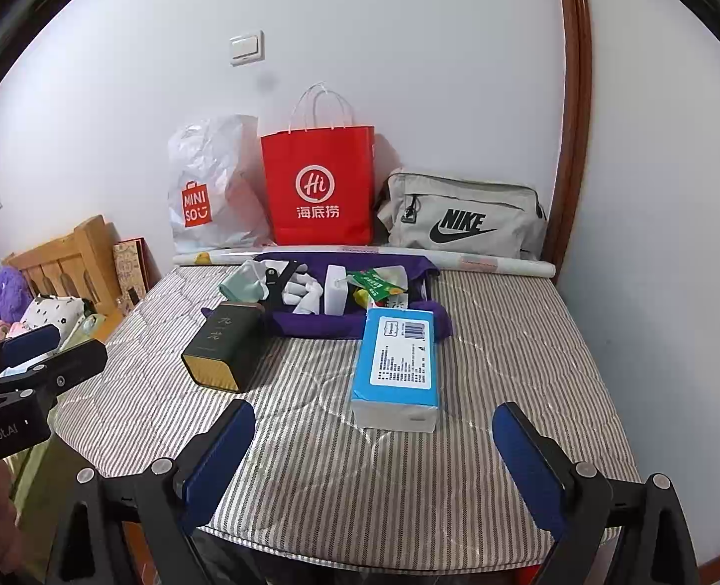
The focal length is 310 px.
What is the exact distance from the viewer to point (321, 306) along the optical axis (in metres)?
0.514

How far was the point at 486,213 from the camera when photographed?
1.921 ft

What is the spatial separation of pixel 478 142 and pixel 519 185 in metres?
0.156

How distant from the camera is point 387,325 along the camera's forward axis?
38.4cm

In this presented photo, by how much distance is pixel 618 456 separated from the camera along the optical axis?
0.243 metres

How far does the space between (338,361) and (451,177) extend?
44.1 centimetres

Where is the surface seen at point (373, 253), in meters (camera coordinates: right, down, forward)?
(0.027, -0.076, 0.600)

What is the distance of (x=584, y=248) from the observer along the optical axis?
60.3 cm

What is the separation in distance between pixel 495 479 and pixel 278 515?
0.230m

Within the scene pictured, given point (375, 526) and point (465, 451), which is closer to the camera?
point (375, 526)

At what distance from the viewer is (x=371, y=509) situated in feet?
0.800

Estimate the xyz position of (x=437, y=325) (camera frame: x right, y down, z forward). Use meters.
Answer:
(0.111, 0.047, 0.431)

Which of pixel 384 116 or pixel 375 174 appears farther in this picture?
pixel 375 174

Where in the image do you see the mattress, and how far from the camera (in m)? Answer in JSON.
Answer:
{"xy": [518, 358], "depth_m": 0.405}

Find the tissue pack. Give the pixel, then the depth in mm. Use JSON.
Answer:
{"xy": [399, 363], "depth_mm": 330}

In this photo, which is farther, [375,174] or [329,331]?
[375,174]

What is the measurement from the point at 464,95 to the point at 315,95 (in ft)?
1.139

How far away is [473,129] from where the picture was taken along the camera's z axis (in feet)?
2.048

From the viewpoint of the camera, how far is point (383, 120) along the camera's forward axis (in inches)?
25.22
